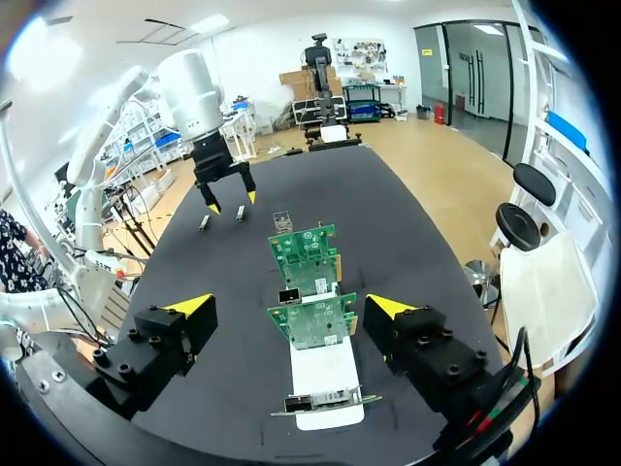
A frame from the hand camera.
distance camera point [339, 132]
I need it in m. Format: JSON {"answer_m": 2.096}
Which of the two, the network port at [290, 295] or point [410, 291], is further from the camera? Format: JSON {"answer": "point [410, 291]"}
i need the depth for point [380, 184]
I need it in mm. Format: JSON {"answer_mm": 480}
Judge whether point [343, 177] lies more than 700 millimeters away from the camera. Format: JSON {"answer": false}
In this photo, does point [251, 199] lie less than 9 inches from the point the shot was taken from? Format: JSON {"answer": false}
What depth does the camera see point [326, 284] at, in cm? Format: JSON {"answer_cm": 25.6}
